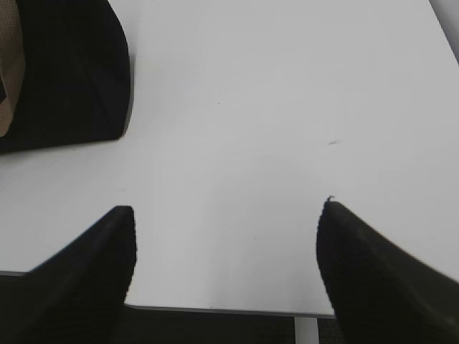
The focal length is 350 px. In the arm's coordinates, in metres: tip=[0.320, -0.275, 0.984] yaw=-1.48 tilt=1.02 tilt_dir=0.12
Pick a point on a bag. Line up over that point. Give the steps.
Bag: at (71, 71)
Spot straight below the gripper: (234, 326)
Gap right in the image ≈ -0.148 m
Gap up in the image ≈ 0.212 m
Image right, in the arm's axes = (cos(yaw), sin(yaw)) = (cos(-1.48), sin(-1.48)) = (0.091, -0.996)
Image up, in the arm's axes = (-sin(yaw), cos(yaw)) = (0.996, 0.091)
Move = gap right * image right + gap up * image up = -0.148 * (0.091, -0.996) + 0.212 * (0.996, 0.091) = (0.198, 0.167) m
Target = tip + move = (0.320, -0.275) + (0.198, 0.167) = (0.518, -0.108) m
Length of the move = sqrt(0.198^2 + 0.167^2) = 0.259 m
Already lined up (within 0.02 m)? 0.259 >= 0.02, so no
